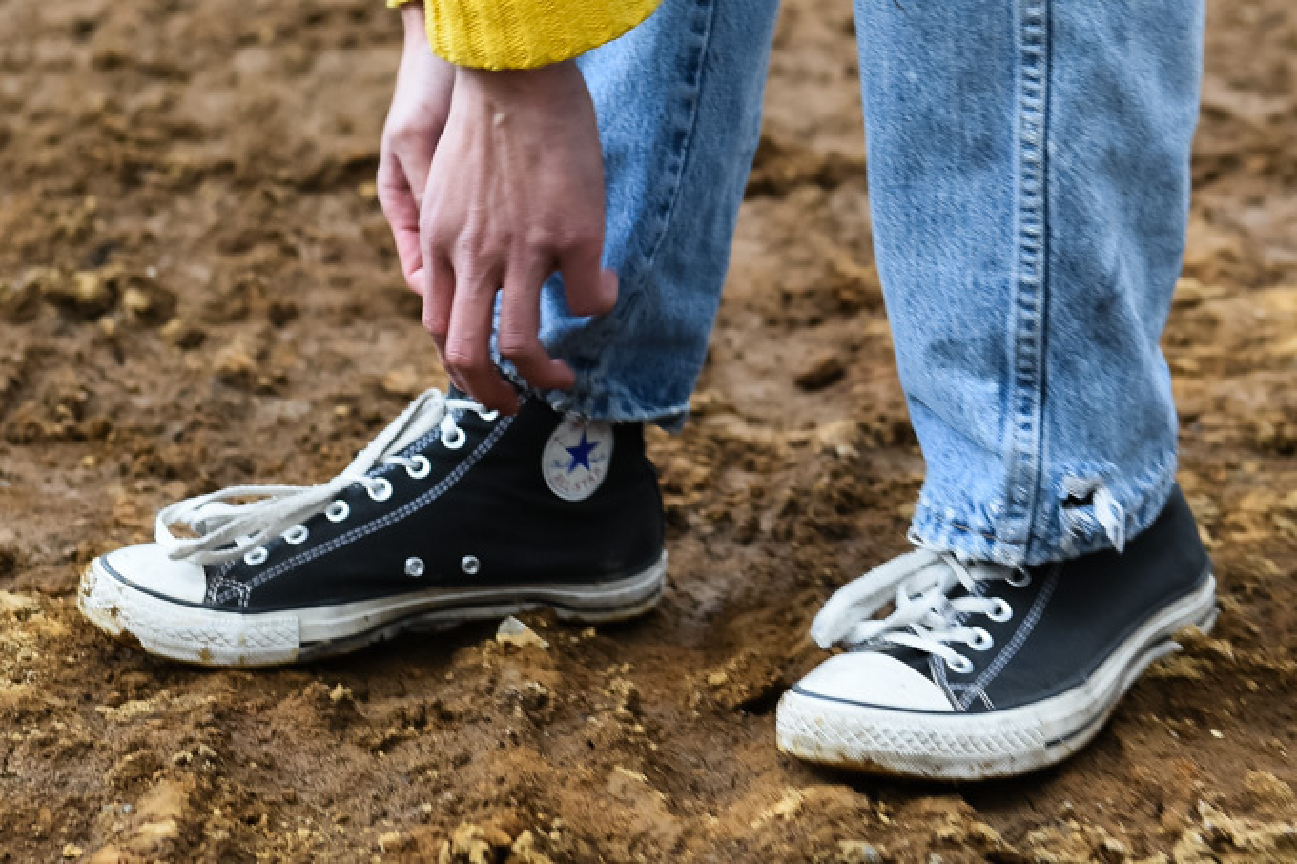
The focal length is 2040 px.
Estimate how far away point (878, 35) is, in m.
0.863
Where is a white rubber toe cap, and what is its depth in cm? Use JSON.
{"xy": [874, 683], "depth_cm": 88.1}
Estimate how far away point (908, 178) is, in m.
0.873
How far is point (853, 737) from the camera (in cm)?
86.8
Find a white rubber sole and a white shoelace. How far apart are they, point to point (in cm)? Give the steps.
White rubber sole: pixel (340, 620), depth ≈ 97.5 cm
White shoelace: pixel (304, 500), depth ≈ 98.2 cm
Gap in the image plane ≈ 6.0 cm
Depth gap = 98.2 − 97.5 = 0.7 cm
Straight-line distance = √(gap in the image plane² + depth gap²) = √(6.0² + 0.7²) = 6.0 cm
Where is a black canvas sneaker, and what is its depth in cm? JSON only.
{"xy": [399, 540], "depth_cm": 98.1}
